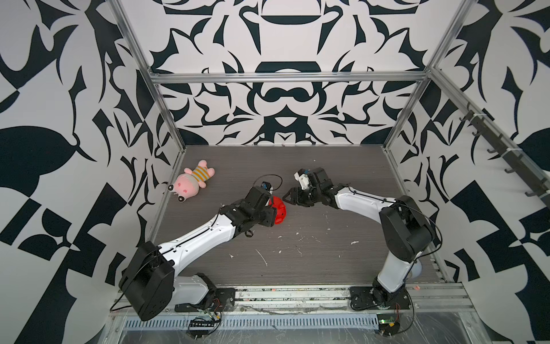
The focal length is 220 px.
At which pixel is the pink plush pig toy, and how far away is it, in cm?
(188, 184), 97.7 cm
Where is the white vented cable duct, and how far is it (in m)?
(229, 321), 0.716 m
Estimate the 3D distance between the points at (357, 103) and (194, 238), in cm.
95.8
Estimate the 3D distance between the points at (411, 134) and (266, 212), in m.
0.832
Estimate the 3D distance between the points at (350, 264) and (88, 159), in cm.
95.7
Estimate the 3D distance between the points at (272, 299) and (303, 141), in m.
0.797
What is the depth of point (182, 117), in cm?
112.7
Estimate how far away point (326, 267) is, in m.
0.822
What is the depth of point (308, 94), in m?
1.037
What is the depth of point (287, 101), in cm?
106.1
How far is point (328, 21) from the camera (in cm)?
80.1
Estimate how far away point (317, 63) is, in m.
0.917
